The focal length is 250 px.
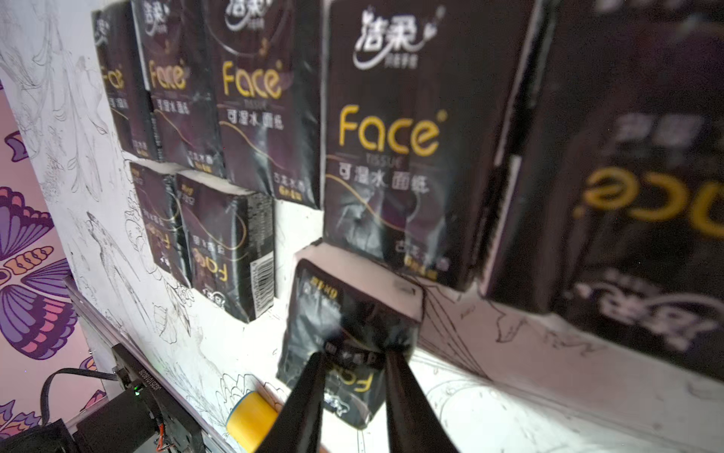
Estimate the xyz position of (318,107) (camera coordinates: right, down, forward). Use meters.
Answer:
(-0.010, -0.030, 0.071)

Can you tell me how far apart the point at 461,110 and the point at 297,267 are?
0.223ft

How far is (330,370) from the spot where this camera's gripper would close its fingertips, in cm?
1.0

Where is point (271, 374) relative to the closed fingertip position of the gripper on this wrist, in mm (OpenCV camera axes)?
(-57, 45, 76)

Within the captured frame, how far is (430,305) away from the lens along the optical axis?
95 millimetres

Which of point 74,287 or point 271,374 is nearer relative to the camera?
point 271,374

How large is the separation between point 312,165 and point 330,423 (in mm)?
147

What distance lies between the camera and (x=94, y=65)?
18.3 cm

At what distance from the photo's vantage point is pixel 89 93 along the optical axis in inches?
7.83

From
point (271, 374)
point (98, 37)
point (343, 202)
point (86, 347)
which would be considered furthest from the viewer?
point (86, 347)

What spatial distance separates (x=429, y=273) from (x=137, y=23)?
0.14m

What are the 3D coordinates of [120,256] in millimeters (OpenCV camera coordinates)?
(-247, 34, 268)

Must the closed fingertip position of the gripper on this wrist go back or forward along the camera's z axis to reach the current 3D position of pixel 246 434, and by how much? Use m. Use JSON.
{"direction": "forward", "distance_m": 0.070}

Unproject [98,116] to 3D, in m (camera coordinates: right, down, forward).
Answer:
(-0.204, -0.078, 0.201)

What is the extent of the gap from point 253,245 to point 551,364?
12.0 cm

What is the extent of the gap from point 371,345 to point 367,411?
0.03 metres

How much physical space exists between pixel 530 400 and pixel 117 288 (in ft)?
1.34

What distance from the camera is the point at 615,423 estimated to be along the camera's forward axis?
0.07 metres

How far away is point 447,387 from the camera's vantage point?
0.10 meters

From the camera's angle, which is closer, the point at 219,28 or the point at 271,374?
the point at 219,28

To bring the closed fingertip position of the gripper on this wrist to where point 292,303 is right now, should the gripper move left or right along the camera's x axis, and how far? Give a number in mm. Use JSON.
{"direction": "left", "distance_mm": 24}

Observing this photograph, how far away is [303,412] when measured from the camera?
0.07m

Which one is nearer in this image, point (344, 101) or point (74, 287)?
point (344, 101)

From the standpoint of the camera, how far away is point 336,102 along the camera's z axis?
0.07m

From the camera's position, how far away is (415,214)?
64 millimetres

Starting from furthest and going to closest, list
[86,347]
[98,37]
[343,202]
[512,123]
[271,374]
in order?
[86,347] > [271,374] > [98,37] > [343,202] > [512,123]

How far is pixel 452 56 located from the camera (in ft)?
0.17
